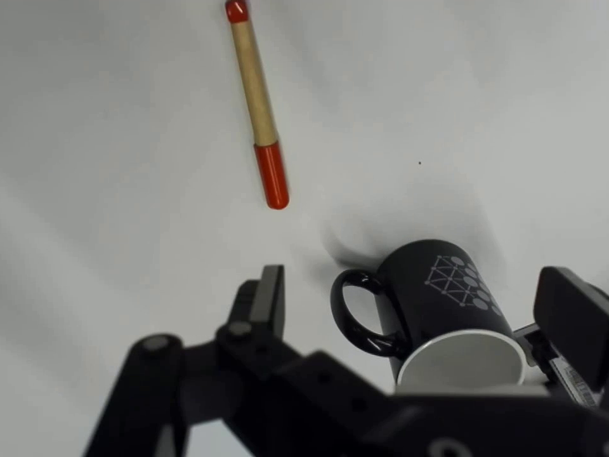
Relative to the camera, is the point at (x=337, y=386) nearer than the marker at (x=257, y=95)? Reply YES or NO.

YES.

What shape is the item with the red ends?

It is a long, thin cylinder with rounded ends.

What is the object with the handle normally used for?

It is normally used for holding drinks such as coffee or tea.

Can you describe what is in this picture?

A black mug with a pale interior lies tipped on its side on a light surface, with a pattern of lines and dots printed on it. Above it is a thin stick-like item with a tan middle and red ends, which looks like a marker. Black gripper parts cover much of the bottom and the right edge of the view.

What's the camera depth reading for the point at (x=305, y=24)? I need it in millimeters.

Around 273 millimetres.

